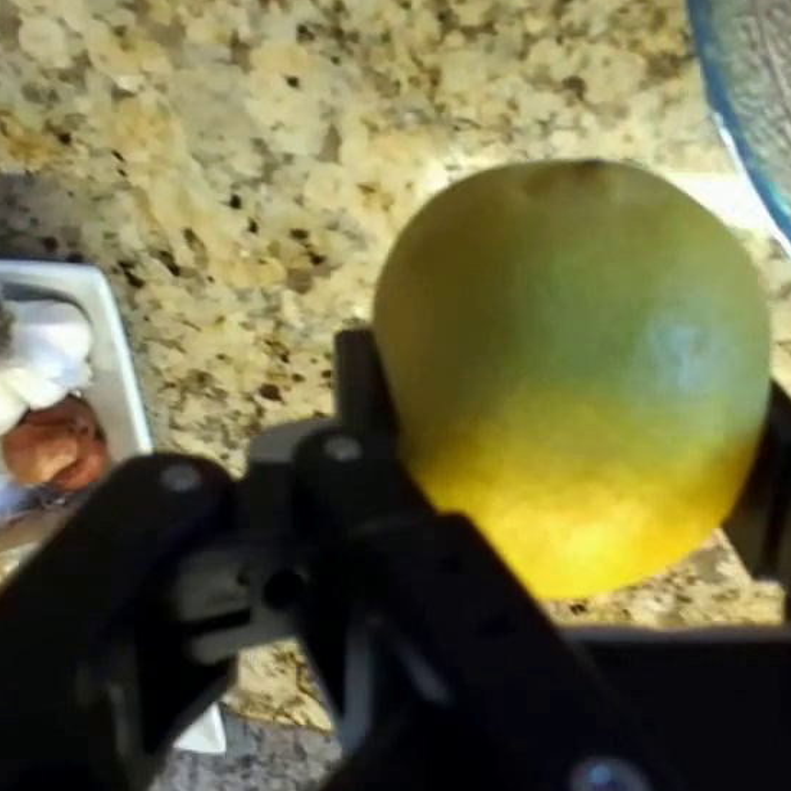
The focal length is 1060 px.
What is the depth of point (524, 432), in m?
0.128
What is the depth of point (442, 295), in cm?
13.6
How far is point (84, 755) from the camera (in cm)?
8.3
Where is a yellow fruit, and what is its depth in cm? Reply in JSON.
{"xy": [569, 299], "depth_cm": 12.9}
